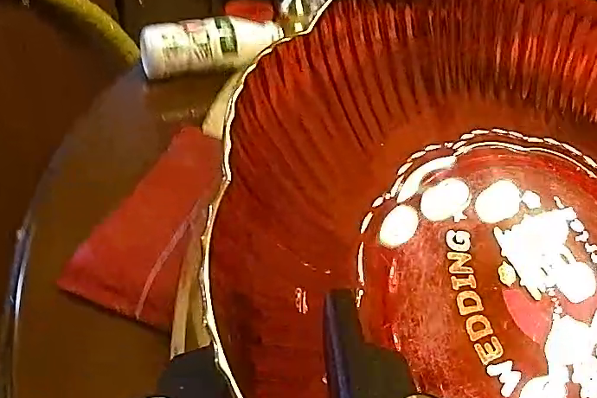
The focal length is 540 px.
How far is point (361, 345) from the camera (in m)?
0.10
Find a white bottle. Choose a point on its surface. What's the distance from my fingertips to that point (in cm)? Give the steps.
Where the fingertips would meet: at (285, 308), depth ≈ 13.1 cm
White bottle: at (198, 44), depth ≈ 49.5 cm
Ahead = object depth − fingertip depth = 49.5 − 13.1 = 36.4 cm
Right of the fingertips ≈ -8.3 cm
Down from the fingertips ≈ -15.3 cm
Straight-line distance = √(ahead² + right² + down²) = √(36.4² + (-8.3)² + (-15.3)²) = 40.3 cm
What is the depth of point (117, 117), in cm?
45.3
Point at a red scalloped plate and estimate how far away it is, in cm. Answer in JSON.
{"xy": [554, 212], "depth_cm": 16.3}
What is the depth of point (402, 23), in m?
0.16
